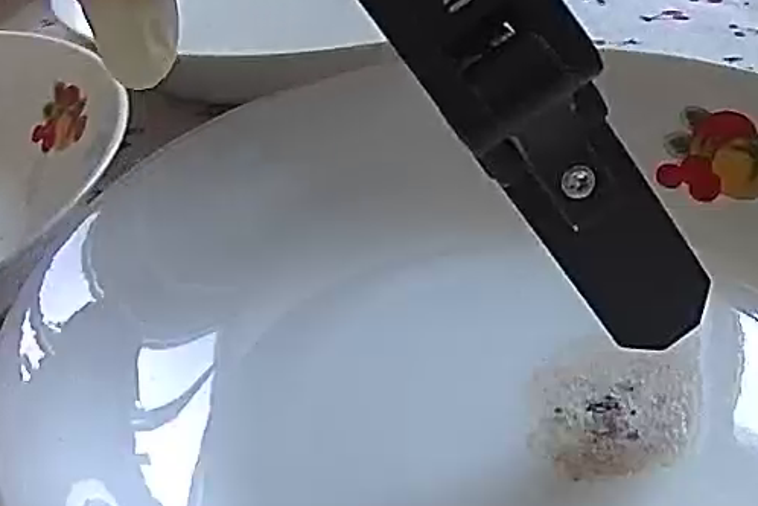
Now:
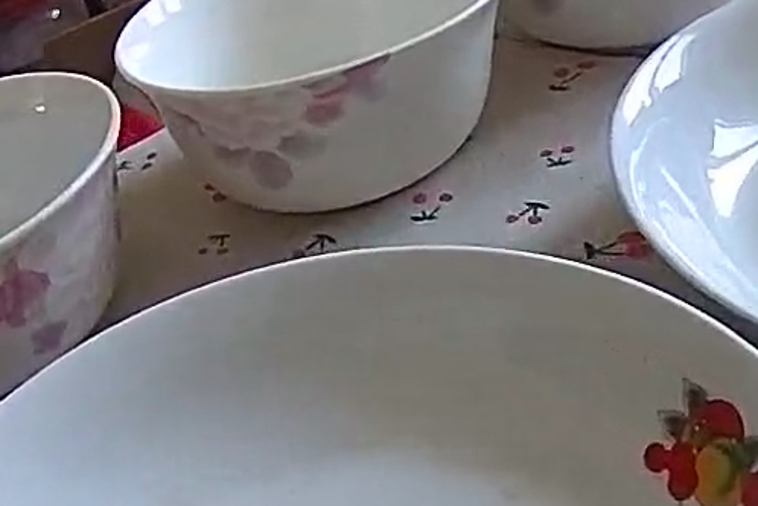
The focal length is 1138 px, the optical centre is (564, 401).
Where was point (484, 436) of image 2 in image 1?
out of view
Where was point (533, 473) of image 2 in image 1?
out of view
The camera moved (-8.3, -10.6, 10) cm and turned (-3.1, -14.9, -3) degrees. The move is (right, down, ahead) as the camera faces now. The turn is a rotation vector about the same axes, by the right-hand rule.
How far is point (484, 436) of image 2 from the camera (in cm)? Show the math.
Same point in image 1: out of view, so can't triangulate
Depth by eye ≈ 22.3 cm
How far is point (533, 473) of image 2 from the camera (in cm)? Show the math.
Same point in image 1: out of view, so can't triangulate
Depth by eye ≈ 21.8 cm
